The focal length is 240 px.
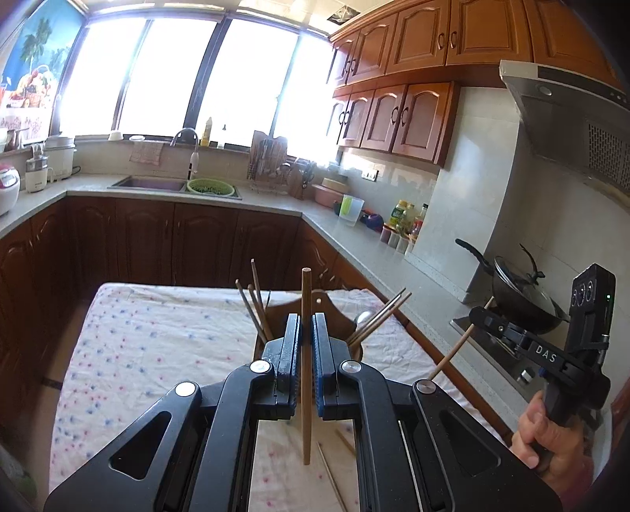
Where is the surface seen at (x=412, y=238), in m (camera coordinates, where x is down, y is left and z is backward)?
(-0.095, -0.517, -1.068)

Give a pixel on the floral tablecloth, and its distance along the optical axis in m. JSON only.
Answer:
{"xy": [157, 346], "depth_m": 0.368}

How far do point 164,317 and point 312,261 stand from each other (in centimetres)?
85.9

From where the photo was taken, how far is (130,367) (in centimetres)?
30.3

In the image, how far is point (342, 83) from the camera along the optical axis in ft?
4.41

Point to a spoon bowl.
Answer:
(364, 316)

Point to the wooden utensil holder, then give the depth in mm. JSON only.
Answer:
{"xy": [334, 314], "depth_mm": 352}

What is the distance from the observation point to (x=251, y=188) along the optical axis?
5.410ft

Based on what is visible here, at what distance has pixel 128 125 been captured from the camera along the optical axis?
1.33 m

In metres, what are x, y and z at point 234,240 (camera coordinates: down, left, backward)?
(-0.104, 0.387, -1.328)

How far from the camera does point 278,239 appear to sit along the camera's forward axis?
141.6cm

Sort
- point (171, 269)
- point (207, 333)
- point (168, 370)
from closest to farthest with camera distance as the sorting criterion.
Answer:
point (168, 370) < point (207, 333) < point (171, 269)

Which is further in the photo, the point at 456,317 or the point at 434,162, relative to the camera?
the point at 434,162

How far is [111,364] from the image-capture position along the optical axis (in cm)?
28.7

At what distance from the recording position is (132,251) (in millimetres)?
1125

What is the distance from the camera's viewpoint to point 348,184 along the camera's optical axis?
1968 mm

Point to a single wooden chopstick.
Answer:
[306, 354]

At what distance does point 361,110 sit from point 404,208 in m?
0.71

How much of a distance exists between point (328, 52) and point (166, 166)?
167.9cm

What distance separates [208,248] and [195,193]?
0.32 meters

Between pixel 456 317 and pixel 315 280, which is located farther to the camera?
pixel 315 280
